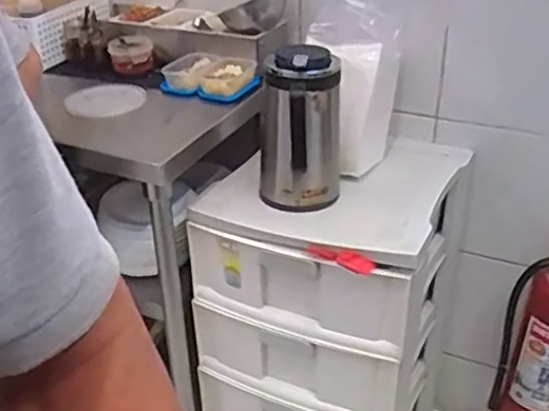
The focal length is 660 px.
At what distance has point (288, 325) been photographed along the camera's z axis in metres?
1.192

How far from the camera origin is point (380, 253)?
1040mm

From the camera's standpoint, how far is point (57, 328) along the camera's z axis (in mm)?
287

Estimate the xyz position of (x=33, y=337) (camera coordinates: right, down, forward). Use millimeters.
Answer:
(-104, 57, 283)

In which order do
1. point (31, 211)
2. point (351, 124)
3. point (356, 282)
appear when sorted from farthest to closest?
point (351, 124), point (356, 282), point (31, 211)

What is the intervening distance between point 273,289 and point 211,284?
5.06 inches

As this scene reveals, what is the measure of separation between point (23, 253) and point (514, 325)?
4.562ft

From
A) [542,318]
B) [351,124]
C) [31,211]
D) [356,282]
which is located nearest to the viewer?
[31,211]

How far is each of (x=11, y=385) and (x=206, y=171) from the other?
1.105 m

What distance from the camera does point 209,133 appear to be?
1.238 metres

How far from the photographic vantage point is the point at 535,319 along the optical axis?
4.645 feet

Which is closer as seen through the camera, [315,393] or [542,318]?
[315,393]

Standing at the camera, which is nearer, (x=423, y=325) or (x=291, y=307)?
(x=291, y=307)

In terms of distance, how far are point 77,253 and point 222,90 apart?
977 millimetres

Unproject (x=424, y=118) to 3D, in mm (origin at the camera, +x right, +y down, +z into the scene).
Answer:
(321, -186, 1432)

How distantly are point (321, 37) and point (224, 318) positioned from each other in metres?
0.568

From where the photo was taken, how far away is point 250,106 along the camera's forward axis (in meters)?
1.149

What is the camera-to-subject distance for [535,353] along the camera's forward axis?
144.4 cm

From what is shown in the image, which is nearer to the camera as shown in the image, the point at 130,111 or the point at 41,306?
the point at 41,306

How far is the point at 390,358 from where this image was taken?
1.139 metres

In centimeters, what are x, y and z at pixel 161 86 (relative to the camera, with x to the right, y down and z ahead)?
(-22.2, -23.2, 129.5)

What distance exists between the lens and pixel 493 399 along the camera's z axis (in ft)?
5.162

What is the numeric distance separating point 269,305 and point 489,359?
2.389 feet
